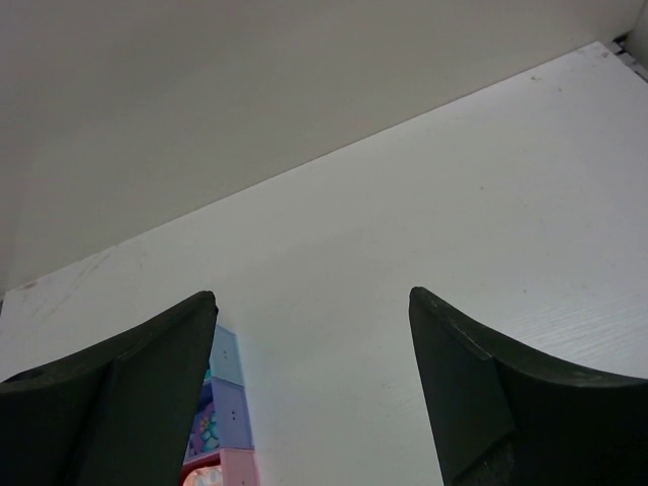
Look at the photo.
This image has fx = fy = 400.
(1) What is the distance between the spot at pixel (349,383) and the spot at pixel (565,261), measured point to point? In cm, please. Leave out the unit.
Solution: 29.0
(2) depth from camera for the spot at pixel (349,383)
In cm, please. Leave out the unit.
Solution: 47.2
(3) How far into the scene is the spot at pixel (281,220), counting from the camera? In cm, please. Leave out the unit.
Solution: 61.5
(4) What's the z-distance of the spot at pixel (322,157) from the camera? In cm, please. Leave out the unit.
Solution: 65.1
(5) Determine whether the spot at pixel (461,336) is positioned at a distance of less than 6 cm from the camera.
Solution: No.
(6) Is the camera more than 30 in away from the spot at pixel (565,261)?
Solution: No.
